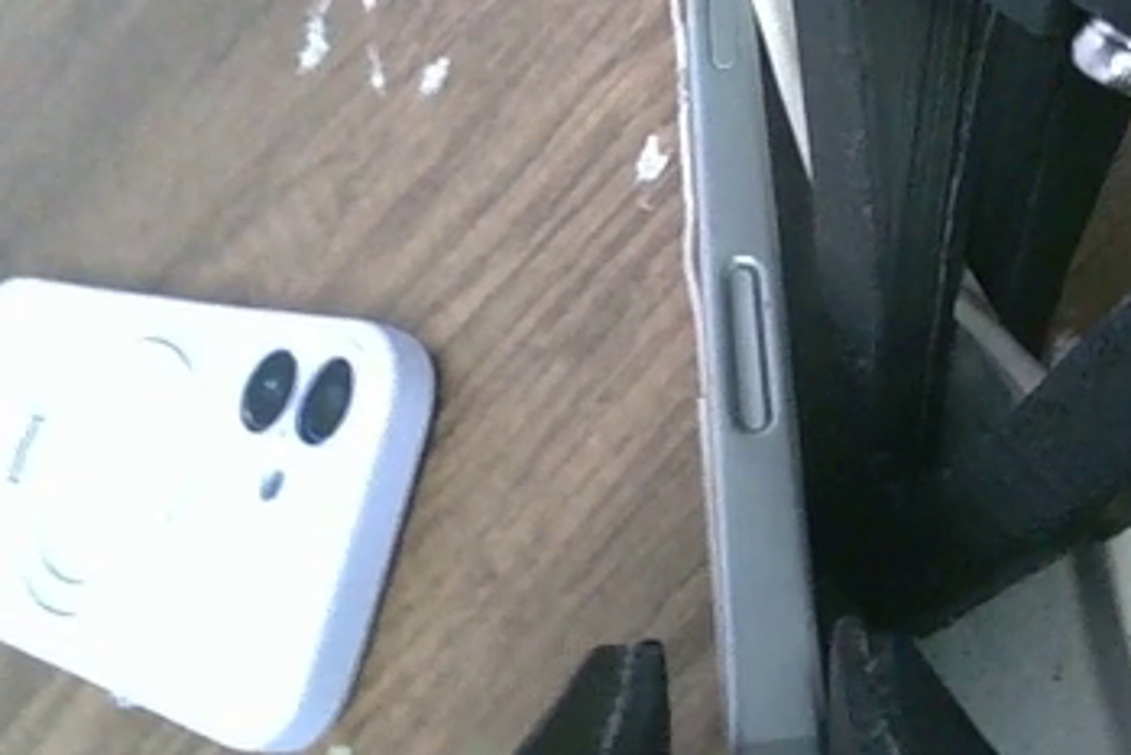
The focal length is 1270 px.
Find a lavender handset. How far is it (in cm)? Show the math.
Pixel: (160, 507)
Endpoints: (91, 683), (232, 307)
Size in the image = sqrt((232 - 91)**2 + (683 - 307)**2) = 402 px
Real size ~ 7.4 cm
Distance from the camera = focal length * real size / size in the image = 1270 * 7.4 / 402 = 23.4 cm
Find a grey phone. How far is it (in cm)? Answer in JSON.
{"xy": [743, 341], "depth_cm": 11.4}
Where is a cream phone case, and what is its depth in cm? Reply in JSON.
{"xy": [1116, 743], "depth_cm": 10.3}
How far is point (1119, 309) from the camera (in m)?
0.084
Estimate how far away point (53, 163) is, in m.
0.338
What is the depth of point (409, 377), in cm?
22.3
